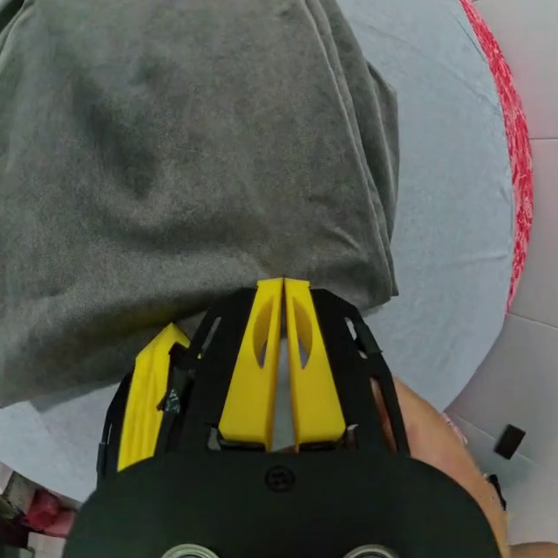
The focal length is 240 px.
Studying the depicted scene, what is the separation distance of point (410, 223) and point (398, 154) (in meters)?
0.11

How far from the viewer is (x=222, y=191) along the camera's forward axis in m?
0.21

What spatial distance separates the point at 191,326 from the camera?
0.743 feet

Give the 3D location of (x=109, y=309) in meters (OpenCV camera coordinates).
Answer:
(-0.156, 0.026, 0.189)

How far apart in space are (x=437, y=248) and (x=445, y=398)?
431 millimetres

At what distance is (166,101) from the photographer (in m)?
0.18

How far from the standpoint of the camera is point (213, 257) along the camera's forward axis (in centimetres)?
22.3

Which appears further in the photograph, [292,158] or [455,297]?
[455,297]

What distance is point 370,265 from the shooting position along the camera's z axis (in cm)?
26.1

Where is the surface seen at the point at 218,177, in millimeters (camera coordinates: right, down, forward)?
(-57, -95, 211)

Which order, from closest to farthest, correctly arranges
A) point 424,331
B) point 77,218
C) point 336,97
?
1. point 77,218
2. point 336,97
3. point 424,331

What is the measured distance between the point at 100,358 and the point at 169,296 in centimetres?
9.6

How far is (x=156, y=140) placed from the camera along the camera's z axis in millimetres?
185

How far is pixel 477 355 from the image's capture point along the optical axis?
537 millimetres

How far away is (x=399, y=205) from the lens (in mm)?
315

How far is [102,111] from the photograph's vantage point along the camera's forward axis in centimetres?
15.3

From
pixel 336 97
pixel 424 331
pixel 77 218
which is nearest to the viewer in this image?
pixel 77 218

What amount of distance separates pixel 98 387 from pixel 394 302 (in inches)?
15.92

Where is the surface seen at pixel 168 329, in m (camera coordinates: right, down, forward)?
(-0.096, 0.043, 0.195)

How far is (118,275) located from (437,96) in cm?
57.0

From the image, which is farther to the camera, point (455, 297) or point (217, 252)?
point (455, 297)

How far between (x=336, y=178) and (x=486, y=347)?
74.2 centimetres

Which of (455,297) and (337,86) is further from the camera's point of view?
(455,297)
